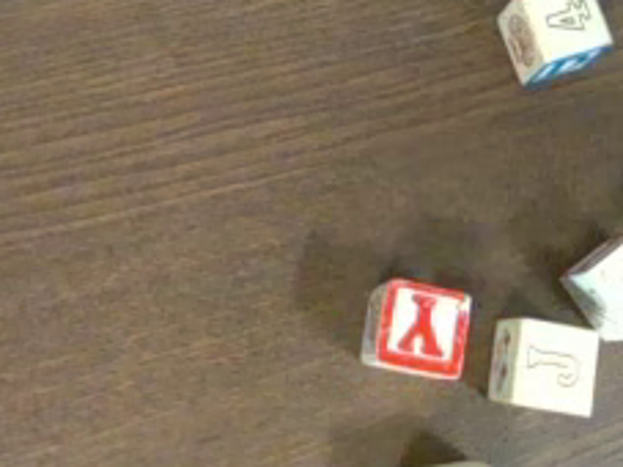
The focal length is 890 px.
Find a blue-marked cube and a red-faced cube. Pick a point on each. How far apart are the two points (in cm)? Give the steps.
Blue-marked cube: pixel (547, 23), depth ≈ 34.4 cm
Red-faced cube: pixel (421, 314), depth ≈ 31.3 cm
Gap across the image ≈ 12.0 cm
Depth gap = 34.4 - 31.3 = 3.1 cm
Distance = √(gap across the image² + depth gap²) = √(12.0² + 3.1²) = 12.4 cm
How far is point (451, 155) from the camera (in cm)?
36.0
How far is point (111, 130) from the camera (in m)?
0.34
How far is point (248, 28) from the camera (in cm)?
35.9
